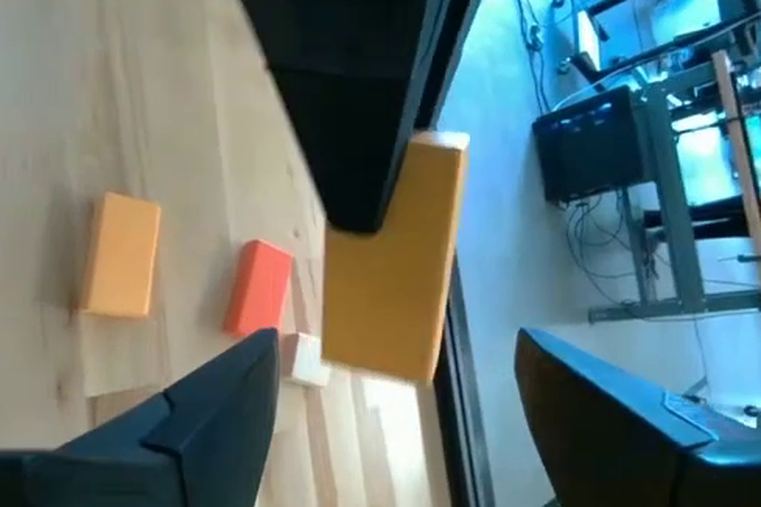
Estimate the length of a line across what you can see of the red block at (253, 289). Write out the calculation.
Physical size ≈ 3.2 cm
Endpoints: (235, 285), (285, 296)
Size in pixels = √((285 − 235)² + (296 − 285)²) = 51 px
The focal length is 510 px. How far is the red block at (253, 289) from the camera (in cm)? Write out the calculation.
Distance = focal length × physical size / size in pixels = 510 × 3.2 / 51 = 32.0 cm
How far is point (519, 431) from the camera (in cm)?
215.9
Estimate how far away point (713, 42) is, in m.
2.822
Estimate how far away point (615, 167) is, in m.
2.538
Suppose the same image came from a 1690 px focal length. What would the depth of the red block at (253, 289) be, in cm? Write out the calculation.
Distance = focal length × physical size / size in pixels = 1690 × 3.2 / 51 = 106.0 cm
